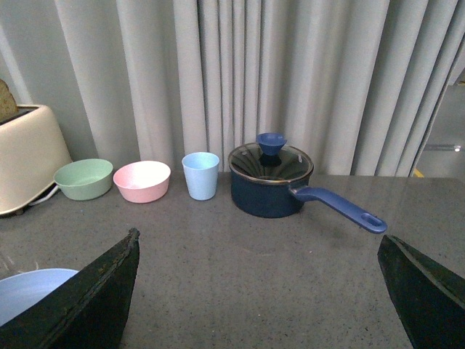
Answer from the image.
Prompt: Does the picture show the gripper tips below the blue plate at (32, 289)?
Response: No.

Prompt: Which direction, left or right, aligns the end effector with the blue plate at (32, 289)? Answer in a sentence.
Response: The answer is left.

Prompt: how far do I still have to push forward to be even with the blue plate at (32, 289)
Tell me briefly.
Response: Approximately 0.179 m.

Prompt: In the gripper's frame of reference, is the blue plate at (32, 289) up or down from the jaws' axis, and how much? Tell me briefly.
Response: Should be 0.248 m down.

